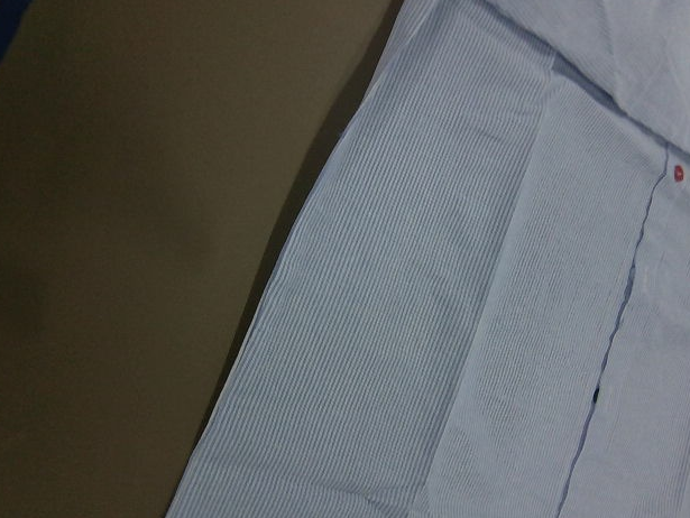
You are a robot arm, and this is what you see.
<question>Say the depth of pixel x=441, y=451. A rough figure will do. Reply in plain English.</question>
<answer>About 31 centimeters.</answer>
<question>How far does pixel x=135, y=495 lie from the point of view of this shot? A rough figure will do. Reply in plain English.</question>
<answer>It's about 23 centimeters away.</answer>
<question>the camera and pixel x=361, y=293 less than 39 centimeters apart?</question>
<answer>yes</answer>
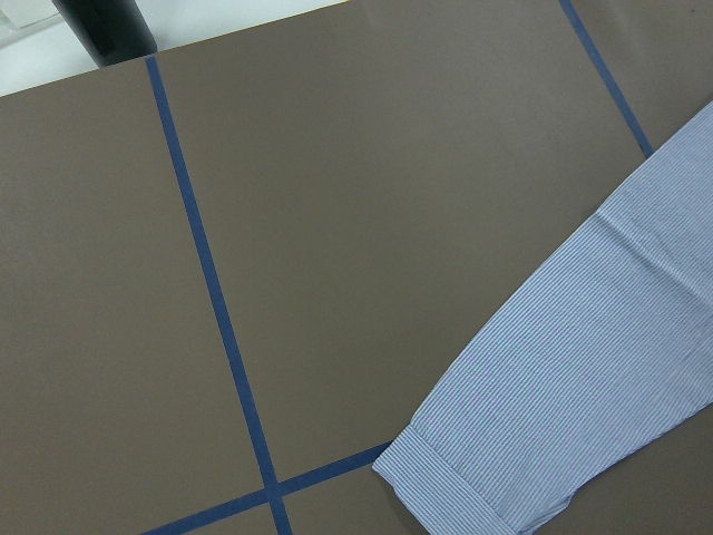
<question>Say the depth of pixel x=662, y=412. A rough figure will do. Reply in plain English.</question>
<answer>About 40 centimeters.</answer>
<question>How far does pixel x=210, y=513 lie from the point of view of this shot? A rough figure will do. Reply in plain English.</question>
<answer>It's about 38 centimeters away.</answer>
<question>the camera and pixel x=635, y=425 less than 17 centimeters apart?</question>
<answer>no</answer>
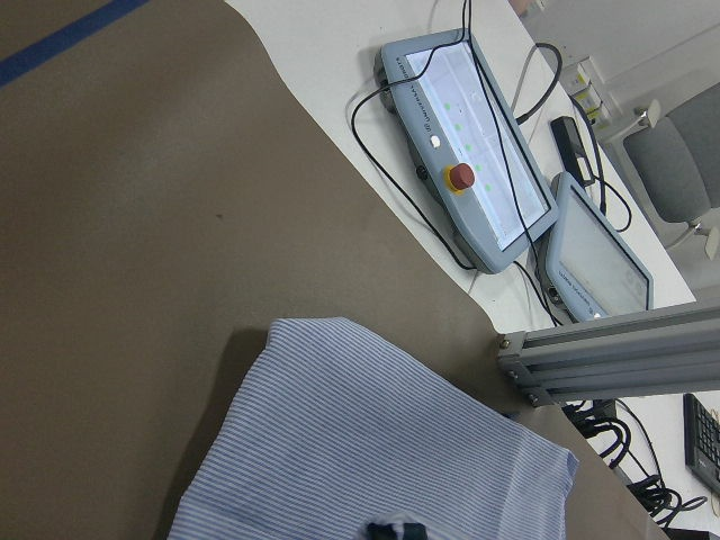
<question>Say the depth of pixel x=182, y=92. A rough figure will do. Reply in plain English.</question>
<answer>About 31 centimeters.</answer>
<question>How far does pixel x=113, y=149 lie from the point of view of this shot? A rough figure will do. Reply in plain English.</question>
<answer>It's about 28 centimeters away.</answer>
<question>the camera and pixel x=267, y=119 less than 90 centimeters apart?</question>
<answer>yes</answer>
